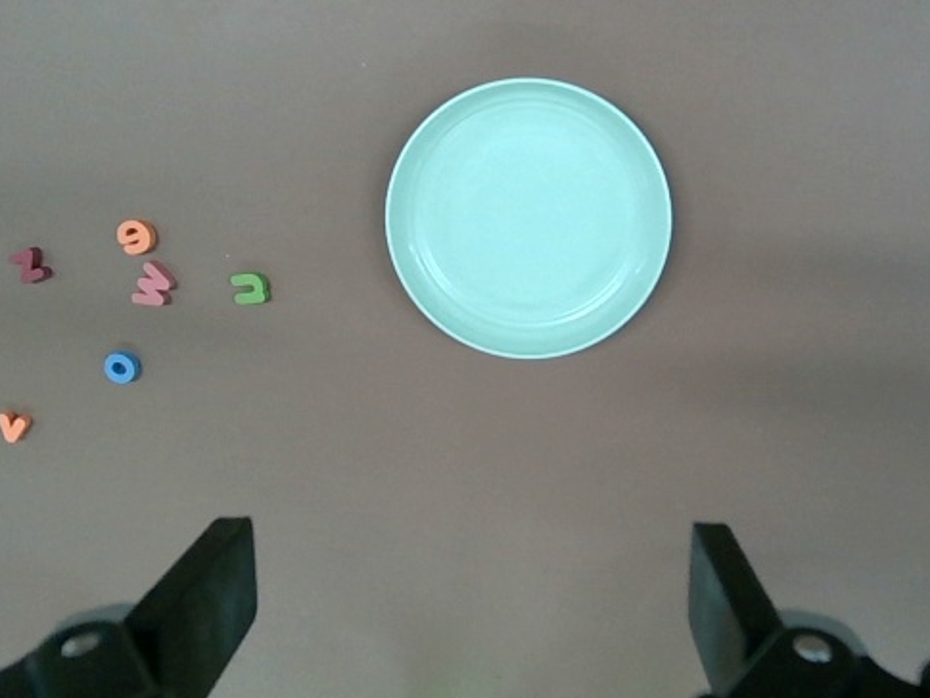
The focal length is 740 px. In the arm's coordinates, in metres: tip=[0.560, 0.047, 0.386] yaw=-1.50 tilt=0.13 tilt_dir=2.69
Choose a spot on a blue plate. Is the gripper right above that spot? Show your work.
Blue plate: pixel (530, 208)
Going straight down, the gripper lands at: (542, 229)
Error right in the picture ~ -0.009 m
Error up in the picture ~ 0.017 m
Picture right, in the arm's axes = (cos(yaw), sin(yaw)) = (cos(-1.50), sin(-1.50)) = (0.071, -0.997)
Picture up, in the arm's axes = (-sin(yaw), cos(yaw)) = (0.997, 0.071)
Move = error right * picture right + error up * picture up = -0.009 * (0.071, -0.997) + 0.017 * (0.997, 0.071) = (0.016, 0.010) m
Target = tip + move = (0.560, 0.047) + (0.016, 0.010) = (0.576, 0.057) m
Distance to move = sqrt(0.016**2 + 0.010**2) = 0.019 m
Lined up (within 0.02 m)? 0.019 < 0.02, so yes
